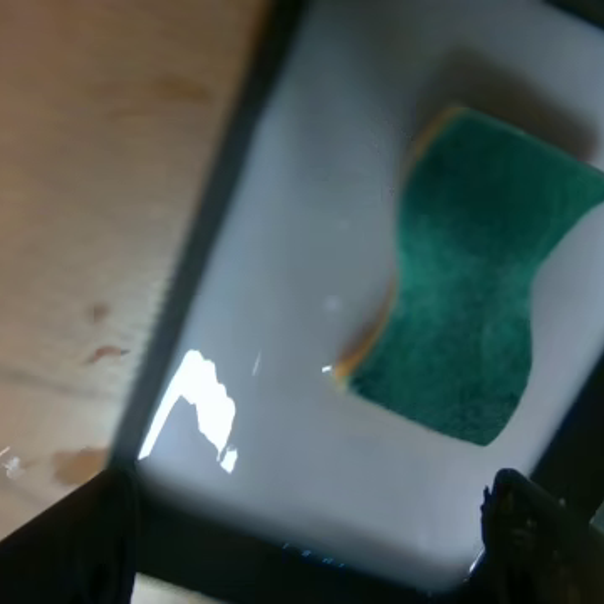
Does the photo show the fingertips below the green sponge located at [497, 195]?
yes
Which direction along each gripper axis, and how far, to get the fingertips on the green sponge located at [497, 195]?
right by 6.4 cm, then up by 2.3 cm, then forward by 11.5 cm
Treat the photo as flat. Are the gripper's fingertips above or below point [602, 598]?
above
